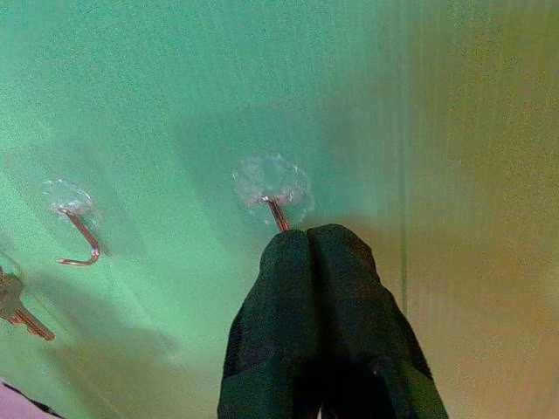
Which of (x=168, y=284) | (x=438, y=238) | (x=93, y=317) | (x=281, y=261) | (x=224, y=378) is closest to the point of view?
(x=224, y=378)

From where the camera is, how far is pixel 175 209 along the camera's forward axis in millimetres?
126

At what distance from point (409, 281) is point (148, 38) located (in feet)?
0.348

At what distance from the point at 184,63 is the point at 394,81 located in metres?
0.053

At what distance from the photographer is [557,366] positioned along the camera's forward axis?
0.121 m

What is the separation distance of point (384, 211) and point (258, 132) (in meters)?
0.043

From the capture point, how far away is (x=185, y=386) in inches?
8.93

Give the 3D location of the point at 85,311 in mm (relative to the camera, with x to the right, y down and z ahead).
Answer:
(-111, 60, 202)

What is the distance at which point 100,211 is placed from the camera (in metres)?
0.139

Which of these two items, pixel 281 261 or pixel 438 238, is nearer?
pixel 281 261

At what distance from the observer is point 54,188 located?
0.139 metres

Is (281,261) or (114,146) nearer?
(281,261)

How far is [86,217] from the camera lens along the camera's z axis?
145mm

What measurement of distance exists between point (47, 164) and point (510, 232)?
0.156 metres

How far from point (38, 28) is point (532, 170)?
135 mm

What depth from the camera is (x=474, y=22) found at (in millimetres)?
70

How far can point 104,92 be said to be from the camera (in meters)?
0.105

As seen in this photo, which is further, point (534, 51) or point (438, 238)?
point (438, 238)

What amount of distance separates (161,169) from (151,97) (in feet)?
0.081

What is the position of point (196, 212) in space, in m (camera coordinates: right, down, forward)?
(-0.029, 0.002, 0.123)

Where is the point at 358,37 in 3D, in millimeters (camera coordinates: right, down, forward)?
(18, -37, 77)

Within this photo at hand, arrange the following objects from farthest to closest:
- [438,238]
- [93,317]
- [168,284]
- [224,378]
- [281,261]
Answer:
[93,317], [168,284], [438,238], [281,261], [224,378]

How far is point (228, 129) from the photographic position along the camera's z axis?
10.0 centimetres
